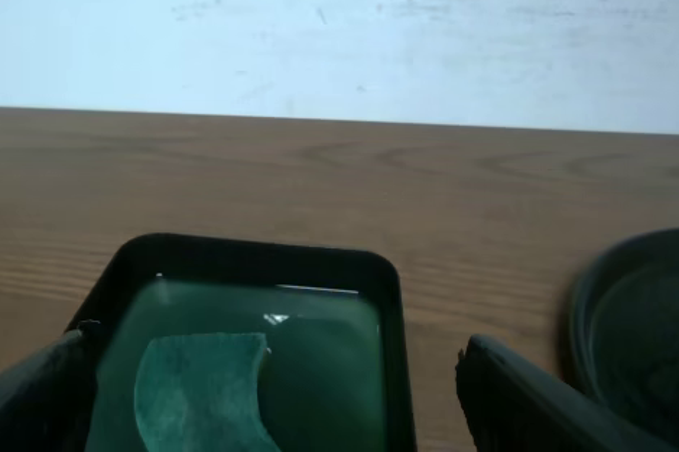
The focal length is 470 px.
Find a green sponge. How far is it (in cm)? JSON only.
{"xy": [195, 392], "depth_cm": 23.5}
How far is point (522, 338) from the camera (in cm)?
30.5
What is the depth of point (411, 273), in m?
0.359
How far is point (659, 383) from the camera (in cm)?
27.1
